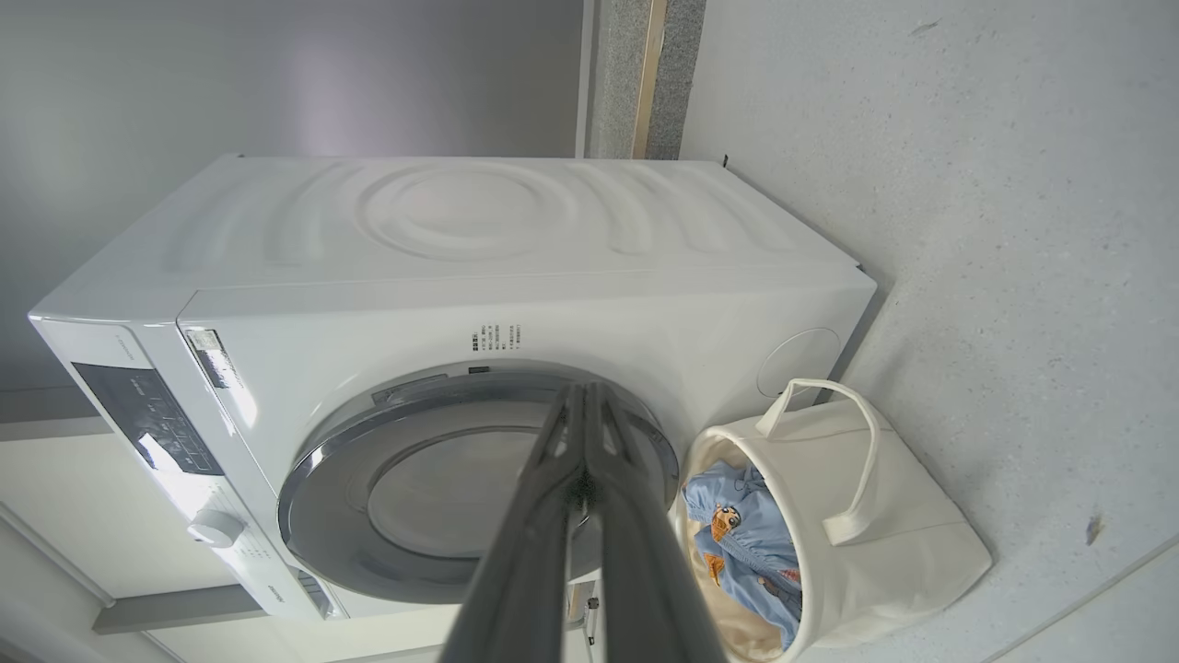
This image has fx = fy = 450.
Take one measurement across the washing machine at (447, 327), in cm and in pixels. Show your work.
Real span ≈ 83.4 cm
Endpoints: (189, 529), (661, 162)
Apparent span = √((661 − 189)² + (529 − 162)²) = 598 px
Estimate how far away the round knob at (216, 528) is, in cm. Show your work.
Real span ≈ 5.4 cm
Endpoints: (194, 516), (235, 538)
Apparent span = √((235 − 194)² + (538 − 516)²) = 47 px
Distance from the camera = focal length × real span ÷ apparent span = 450 × 5.4 ÷ 47 = 51.7 cm
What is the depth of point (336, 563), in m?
0.581
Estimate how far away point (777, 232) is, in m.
0.593
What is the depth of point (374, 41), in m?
1.017
